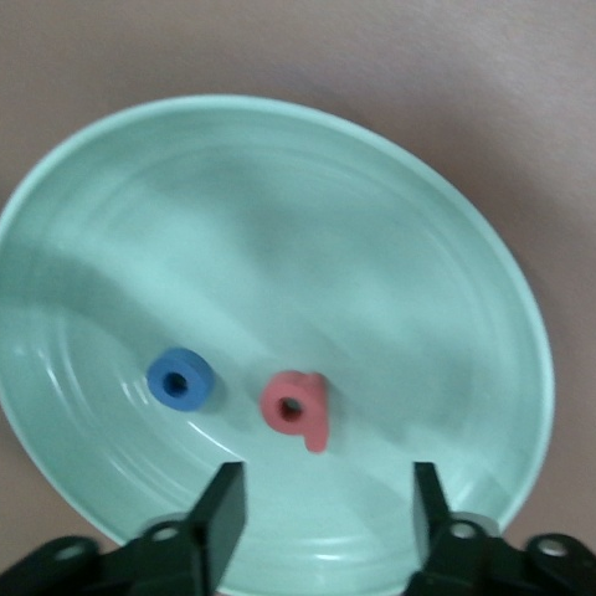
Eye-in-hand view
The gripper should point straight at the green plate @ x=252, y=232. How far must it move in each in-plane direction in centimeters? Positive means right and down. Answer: [-2.6, -8.6]
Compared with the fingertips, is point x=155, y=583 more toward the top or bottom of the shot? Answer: bottom
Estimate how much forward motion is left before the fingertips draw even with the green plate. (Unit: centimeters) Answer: 0.9
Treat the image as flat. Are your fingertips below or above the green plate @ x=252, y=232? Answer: below
